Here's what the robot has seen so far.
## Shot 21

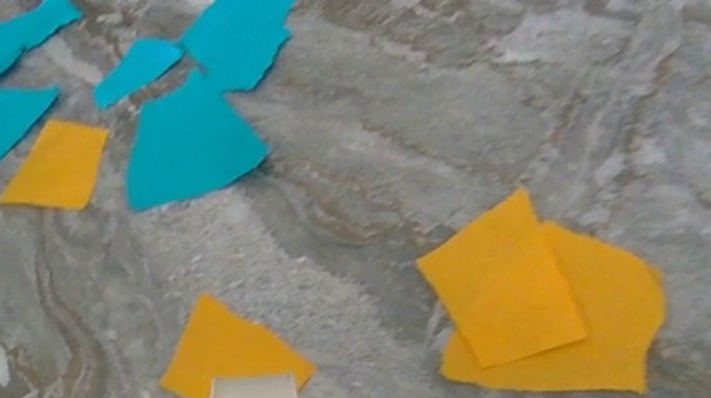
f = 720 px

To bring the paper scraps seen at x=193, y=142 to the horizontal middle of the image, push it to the right.
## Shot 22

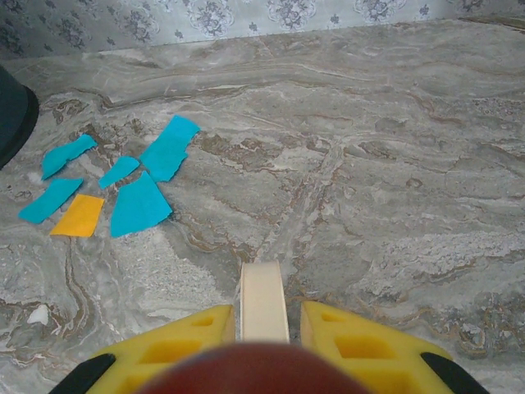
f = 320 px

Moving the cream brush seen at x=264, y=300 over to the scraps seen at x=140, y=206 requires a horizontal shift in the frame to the left.
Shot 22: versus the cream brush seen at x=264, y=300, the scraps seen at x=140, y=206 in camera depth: farther
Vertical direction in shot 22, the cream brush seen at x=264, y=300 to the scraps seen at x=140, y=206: up.
